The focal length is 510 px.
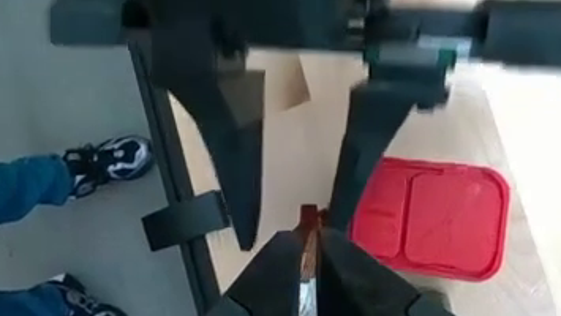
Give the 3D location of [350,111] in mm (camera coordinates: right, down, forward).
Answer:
(22, -15, 168)

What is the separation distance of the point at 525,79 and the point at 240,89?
0.17m

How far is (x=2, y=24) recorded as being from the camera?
138.7cm

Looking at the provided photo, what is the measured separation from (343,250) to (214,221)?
0.23m

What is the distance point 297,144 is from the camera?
1.035ft

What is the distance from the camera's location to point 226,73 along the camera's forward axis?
0.18 meters

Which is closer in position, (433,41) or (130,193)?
(433,41)

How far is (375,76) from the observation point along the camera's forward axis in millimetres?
168

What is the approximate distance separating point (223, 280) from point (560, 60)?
0.781 ft

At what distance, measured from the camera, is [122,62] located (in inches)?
50.27

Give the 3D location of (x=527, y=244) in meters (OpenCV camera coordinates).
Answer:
(0.131, 0.046, 0.280)

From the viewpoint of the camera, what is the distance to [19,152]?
135.8 centimetres

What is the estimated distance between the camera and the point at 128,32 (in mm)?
178

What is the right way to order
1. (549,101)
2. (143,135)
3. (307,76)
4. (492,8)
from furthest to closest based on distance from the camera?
(143,135), (307,76), (549,101), (492,8)

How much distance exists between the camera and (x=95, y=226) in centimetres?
129.6

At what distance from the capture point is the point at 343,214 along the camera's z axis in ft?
0.61

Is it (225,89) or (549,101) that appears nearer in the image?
(225,89)

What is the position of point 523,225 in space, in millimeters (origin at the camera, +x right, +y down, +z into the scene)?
(130, 36, 280)

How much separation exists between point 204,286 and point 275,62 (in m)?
0.15

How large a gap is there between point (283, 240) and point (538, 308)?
23.5cm

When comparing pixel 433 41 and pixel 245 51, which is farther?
pixel 245 51

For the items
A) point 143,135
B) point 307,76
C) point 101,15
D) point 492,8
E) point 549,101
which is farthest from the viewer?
point 143,135

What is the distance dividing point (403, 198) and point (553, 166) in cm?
10.9
